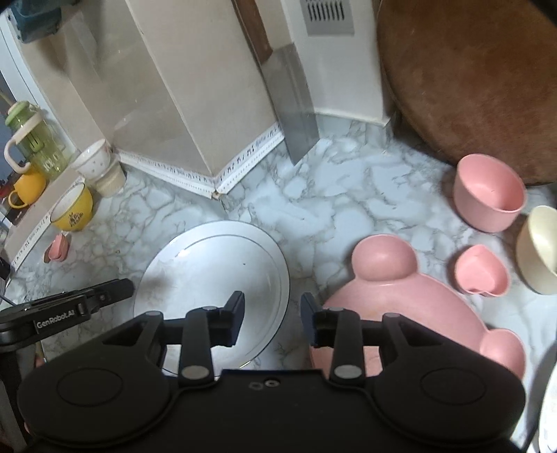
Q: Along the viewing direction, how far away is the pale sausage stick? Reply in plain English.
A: This photo doesn't show any pale sausage stick.
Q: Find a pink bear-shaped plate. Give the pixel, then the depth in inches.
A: (417,313), 9.1 in
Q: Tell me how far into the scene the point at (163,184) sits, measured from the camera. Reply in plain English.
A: Around 18.4 in.
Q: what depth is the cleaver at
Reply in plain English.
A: It's about 15.1 in away.
